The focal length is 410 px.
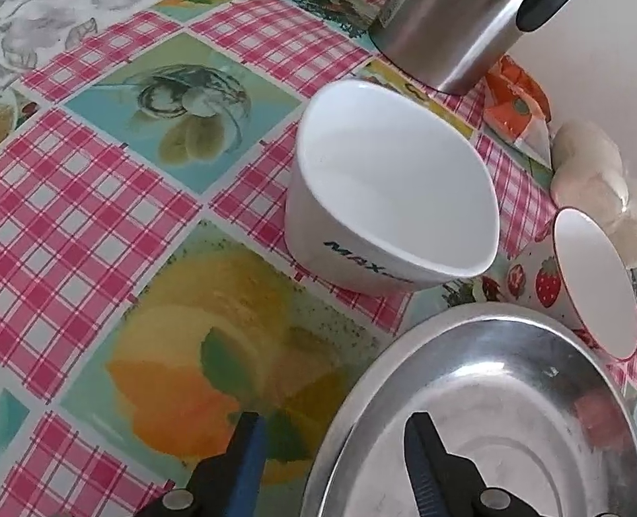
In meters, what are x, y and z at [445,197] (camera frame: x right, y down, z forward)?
(0.073, -0.037, 0.227)

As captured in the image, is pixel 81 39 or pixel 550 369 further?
pixel 81 39

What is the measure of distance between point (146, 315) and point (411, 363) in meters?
0.116

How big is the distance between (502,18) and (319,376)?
0.335 metres

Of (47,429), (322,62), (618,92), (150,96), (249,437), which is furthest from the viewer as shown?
(618,92)

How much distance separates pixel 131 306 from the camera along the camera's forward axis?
0.550ft

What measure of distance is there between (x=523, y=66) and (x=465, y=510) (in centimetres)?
55.7

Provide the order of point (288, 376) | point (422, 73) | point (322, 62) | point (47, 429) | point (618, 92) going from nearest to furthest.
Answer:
point (47, 429) → point (288, 376) → point (322, 62) → point (422, 73) → point (618, 92)

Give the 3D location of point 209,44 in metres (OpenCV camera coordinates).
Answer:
(-0.081, -0.164, 0.270)

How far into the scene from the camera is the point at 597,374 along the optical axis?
7.38 inches

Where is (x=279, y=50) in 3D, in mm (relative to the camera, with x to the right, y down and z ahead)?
(-31, -167, 292)

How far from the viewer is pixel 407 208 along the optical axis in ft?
0.810

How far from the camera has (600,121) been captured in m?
0.446

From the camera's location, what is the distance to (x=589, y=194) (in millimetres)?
325

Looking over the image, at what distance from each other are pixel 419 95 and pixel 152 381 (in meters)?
0.320

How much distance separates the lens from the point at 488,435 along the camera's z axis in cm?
17.9

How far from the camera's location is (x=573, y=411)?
7.59 inches

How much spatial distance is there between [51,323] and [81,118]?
12.5 cm

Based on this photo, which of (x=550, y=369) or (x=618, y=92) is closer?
(x=550, y=369)

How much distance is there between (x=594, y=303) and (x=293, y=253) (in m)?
0.234

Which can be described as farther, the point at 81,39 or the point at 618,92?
the point at 618,92

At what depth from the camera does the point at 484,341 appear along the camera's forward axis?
18.1 cm

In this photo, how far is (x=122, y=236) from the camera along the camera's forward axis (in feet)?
0.594
